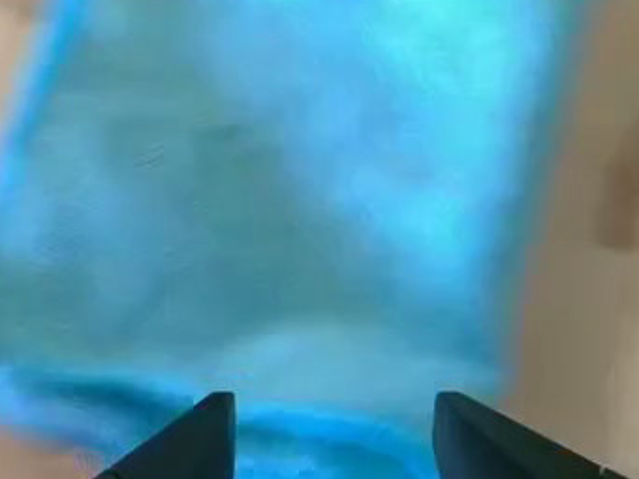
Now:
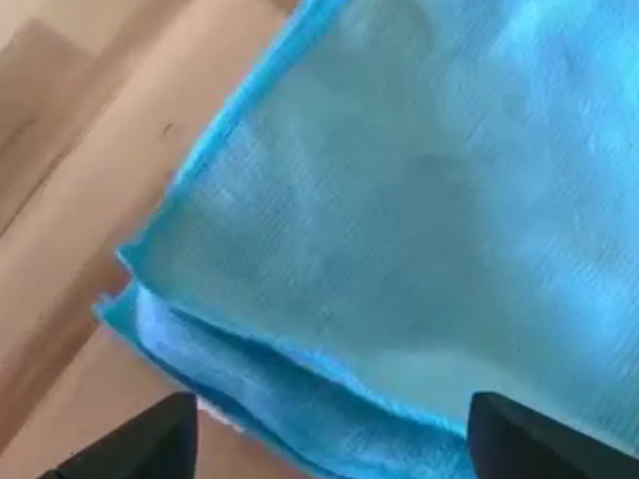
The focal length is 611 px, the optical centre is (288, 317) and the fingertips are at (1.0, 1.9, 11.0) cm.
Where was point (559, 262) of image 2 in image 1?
[376, 197]
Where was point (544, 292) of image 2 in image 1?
[370, 234]
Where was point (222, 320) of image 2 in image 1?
[59, 368]
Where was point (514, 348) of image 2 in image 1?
[353, 303]
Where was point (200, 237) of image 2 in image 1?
[12, 290]
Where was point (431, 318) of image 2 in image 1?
[257, 298]
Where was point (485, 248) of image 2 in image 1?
[299, 208]
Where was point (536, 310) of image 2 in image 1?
[368, 256]
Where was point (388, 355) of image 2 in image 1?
[230, 355]
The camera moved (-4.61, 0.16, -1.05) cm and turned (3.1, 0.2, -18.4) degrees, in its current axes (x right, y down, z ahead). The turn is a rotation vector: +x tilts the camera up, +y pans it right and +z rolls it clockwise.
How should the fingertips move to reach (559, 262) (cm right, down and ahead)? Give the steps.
Same point in image 1: (376, 197)
Lens distortion: small
Corrected for the turn = (376, 197) rotated by (-3.1, -0.2, 18.4) degrees = (401, 264)
Disparity in x = 401 − 559 = -158 px
Pixels from centre = 401 − 288 = 113 px
Depth = (focal length × move right − pixels from centre × move ahead) / disparity = (611 × (-4.61) − 113 × (-1.05)) / (-158) = (-2816.71 − (-118.65)) / (-158) = -2698.06 / (-158) = 17.1 cm
Right of the camera = (x − centre x) × depth / focal length = (559 − 288) × 17.1 / 611 = 7.6 cm
Down from the camera = (y − centre y) × depth / focal length = (262 − 317) × 17.1 / 611 = -1.5 cm
From the fingertips = (right, down, depth) − fingertips = (7.6, -1.5, 17.1) − (1.0, 1.9, 11.0) = (6.6, -3.4, 6.1) cm
Between the fingers? no
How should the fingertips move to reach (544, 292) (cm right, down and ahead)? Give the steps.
Same point in image 1: (370, 234)
Lens distortion: small
Corrected for the turn = (370, 234) rotated by (-3.1, -0.2, 18.4) degrees = (384, 296)
Disparity in x = 384 − 544 = -160 px
Pixels from centre = 384 − 288 = 96 px
Depth = (focal length × move right − pixels from centre × move ahead) / disparity = (611 × (-4.61) − 96 × (-1.05)) / (-160) = (-2816.71 − (-100.8)) / (-160) = -2715.91 / (-160) = 17.0 cm
Right of the camera = (x − centre x) × depth / focal length = (544 − 288) × 17.0 / 611 = 7.1 cm
Down from the camera = (y − centre y) × depth / focal length = (292 − 317) × 17.0 / 611 = -0.7 cm
From the fingertips = (right, down, depth) − fingertips = (7.1, -0.7, 17.0) − (1.0, 1.9, 11.0) = (6.1, -2.6, 6.0) cm
Between the fingers? no
